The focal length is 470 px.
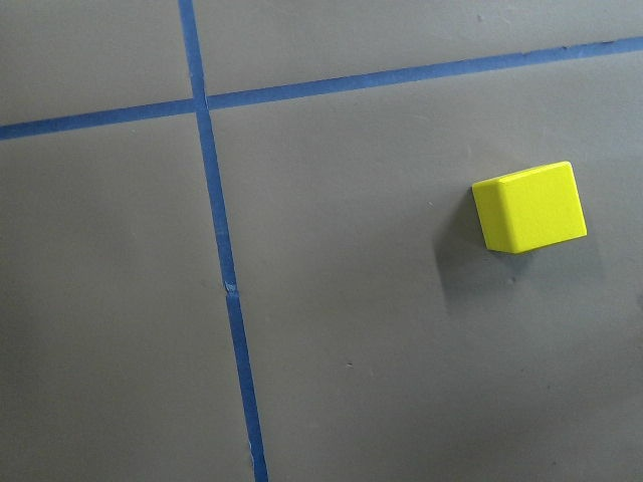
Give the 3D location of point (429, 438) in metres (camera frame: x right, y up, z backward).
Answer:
(0.080, -0.145, -0.348)

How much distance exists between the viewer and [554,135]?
1.118ft

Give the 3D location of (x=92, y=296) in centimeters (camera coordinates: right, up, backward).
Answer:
(-16.3, -3.8, -33.2)

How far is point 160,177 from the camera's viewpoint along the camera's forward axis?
0.331 meters

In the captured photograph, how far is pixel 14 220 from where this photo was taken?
328mm

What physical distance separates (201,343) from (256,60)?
206mm

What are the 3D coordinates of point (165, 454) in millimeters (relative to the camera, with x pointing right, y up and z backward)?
(-114, -153, -340)

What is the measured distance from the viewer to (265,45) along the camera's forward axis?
329 millimetres

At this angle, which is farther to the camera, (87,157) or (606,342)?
(606,342)

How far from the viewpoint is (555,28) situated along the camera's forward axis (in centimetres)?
33.6

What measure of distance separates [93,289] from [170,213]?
0.252 feet

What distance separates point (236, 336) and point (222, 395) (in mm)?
44

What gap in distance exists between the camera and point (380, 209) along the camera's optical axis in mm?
338

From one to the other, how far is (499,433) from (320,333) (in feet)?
0.507

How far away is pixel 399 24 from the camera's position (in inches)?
13.08

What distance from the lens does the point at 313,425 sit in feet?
1.127

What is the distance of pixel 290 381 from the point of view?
0.341m

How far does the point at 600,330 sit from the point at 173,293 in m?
0.317

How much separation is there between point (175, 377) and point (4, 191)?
0.583 feet
